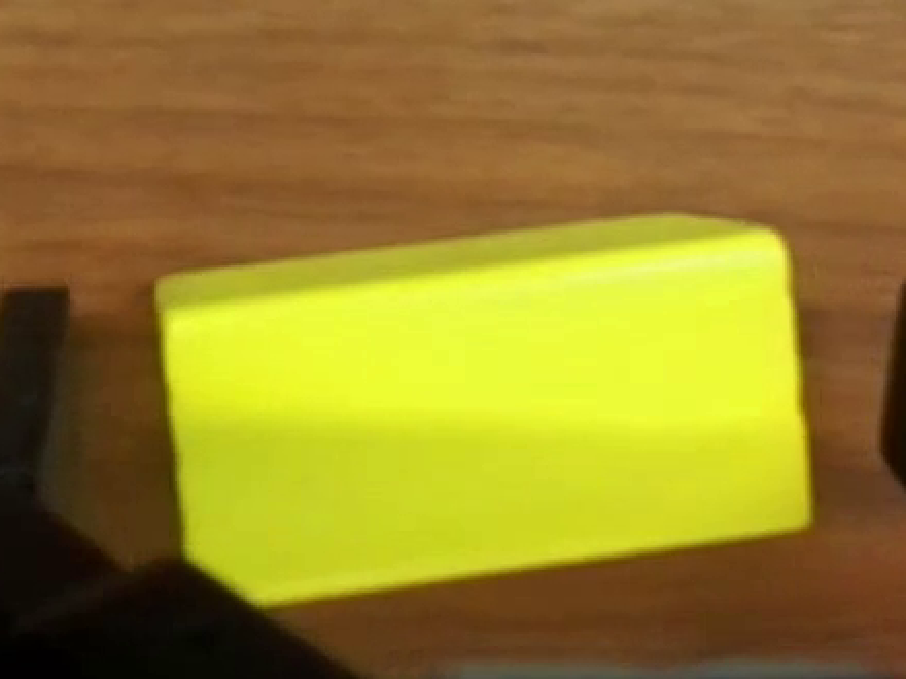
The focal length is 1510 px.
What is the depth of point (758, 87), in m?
0.182
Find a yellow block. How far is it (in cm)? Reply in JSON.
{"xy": [495, 402], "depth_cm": 16.1}
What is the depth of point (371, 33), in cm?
18.0
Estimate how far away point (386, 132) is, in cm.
18.0
